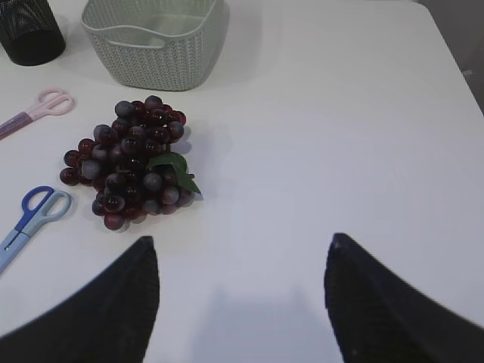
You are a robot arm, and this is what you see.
gripper has to go right for the blue scissors at x=34, y=218?
no
How much more forward travel do the fingers need to be level with the blue scissors at x=34, y=218?
8.7 inches
